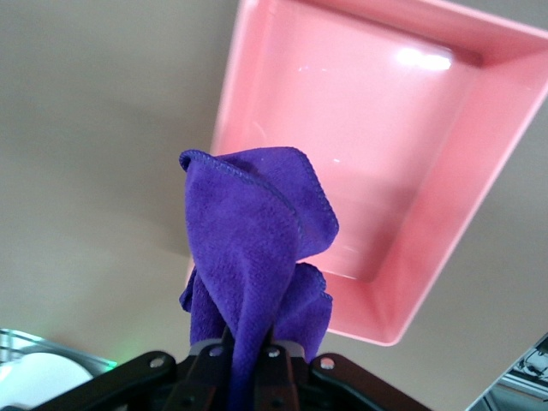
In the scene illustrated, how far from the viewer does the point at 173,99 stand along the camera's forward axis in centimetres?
37.4

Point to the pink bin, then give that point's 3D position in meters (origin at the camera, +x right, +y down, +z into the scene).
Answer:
(369,163), at (0.109, -0.051, 0.389)

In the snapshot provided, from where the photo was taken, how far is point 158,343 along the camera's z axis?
1.780 ft

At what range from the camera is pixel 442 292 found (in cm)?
45.9

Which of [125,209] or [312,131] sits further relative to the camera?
[125,209]

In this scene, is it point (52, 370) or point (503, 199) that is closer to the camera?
point (503, 199)

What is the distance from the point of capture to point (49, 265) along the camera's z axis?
489mm

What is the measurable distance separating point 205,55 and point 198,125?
76mm

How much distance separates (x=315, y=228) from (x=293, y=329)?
55 mm

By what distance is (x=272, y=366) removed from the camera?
10.9cm

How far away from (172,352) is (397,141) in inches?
18.81

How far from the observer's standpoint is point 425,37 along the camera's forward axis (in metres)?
0.322

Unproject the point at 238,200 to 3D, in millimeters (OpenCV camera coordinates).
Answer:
(-18, -3, 160)

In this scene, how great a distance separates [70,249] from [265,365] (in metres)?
0.468

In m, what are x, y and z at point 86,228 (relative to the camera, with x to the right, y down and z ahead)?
(-0.262, 0.030, 0.456)

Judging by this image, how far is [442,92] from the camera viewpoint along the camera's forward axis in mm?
350

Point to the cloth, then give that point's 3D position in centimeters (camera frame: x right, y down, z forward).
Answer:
(247, 232), at (-1.3, 1.2, 15.0)

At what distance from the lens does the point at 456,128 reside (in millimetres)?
356

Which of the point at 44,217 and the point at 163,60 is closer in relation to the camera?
the point at 163,60
